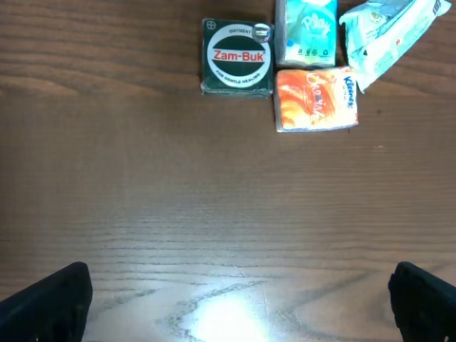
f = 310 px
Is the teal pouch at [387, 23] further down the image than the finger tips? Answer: Nope.
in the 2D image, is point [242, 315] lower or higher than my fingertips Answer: Lower.
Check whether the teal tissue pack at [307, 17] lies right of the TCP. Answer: Yep.
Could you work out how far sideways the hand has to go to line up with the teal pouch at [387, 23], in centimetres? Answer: 12.9 cm to the right.
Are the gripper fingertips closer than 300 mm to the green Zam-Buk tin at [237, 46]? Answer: Yep.
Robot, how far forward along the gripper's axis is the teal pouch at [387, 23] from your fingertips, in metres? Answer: 0.226 m.
